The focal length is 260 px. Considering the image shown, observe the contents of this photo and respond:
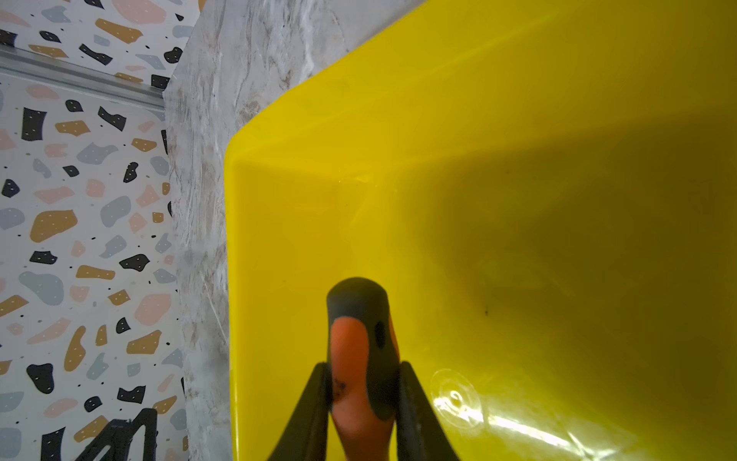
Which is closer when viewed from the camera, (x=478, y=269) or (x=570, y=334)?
(x=570, y=334)

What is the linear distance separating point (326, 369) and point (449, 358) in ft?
0.230

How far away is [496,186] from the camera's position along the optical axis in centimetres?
11.1

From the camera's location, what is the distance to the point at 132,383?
48.9 cm

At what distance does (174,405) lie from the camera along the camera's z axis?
1.734 ft

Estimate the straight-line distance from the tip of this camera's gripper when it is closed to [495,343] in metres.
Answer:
0.061

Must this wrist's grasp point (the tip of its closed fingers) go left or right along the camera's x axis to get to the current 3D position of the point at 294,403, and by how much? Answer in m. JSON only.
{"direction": "left", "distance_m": 0.039}

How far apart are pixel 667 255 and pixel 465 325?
7.1cm

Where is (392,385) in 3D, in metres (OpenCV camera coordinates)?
(0.009, 0.046, 0.082)

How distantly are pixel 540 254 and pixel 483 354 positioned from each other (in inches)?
1.93

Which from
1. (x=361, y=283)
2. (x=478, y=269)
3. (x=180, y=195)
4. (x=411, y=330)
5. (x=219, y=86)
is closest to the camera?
(x=361, y=283)

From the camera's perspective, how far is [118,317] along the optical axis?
0.484m

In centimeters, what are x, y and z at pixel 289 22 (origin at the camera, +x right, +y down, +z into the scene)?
(-6.2, -16.2, 21.6)

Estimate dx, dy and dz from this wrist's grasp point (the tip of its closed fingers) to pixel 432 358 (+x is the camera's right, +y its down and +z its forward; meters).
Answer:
(0.035, 0.012, 0.039)

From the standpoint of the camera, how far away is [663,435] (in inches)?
3.21

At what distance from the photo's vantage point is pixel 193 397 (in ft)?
1.462

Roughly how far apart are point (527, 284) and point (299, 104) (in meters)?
0.108

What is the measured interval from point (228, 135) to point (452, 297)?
1.010 ft

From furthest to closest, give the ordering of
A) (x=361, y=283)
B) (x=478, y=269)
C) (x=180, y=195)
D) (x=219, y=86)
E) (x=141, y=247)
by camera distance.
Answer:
1. (x=141, y=247)
2. (x=180, y=195)
3. (x=219, y=86)
4. (x=478, y=269)
5. (x=361, y=283)

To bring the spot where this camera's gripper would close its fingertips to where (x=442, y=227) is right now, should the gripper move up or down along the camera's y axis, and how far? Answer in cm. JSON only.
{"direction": "up", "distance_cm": 5.2}

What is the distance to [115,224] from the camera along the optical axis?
0.491m

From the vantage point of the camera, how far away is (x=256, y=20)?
0.254 meters

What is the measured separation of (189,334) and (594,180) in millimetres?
557

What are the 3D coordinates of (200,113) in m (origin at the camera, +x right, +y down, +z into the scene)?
(-0.235, -0.156, 0.372)

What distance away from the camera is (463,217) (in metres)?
0.121

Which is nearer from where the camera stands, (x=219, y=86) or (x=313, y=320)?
(x=313, y=320)

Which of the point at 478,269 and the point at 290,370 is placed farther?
the point at 290,370
